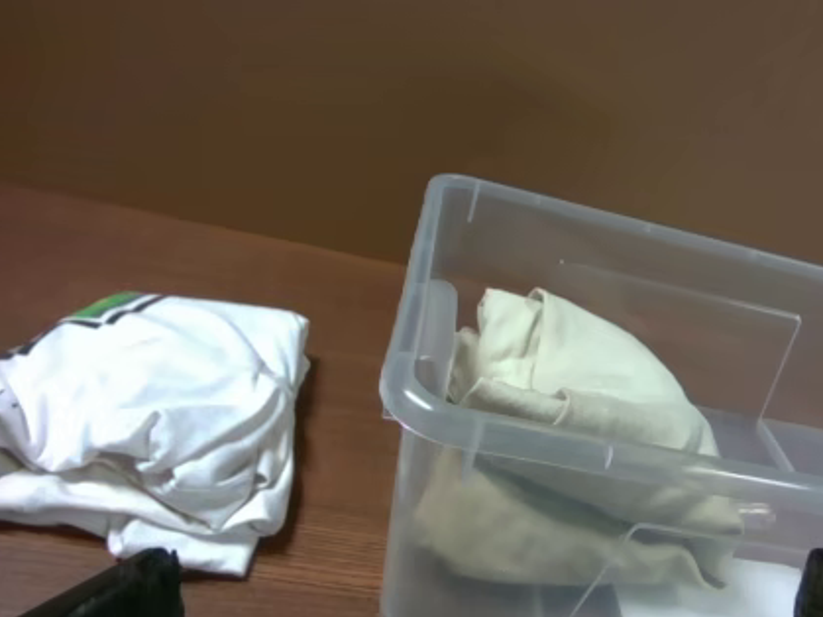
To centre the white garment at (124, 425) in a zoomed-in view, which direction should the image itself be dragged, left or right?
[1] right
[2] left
1

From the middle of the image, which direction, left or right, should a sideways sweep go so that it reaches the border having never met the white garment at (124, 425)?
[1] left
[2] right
2

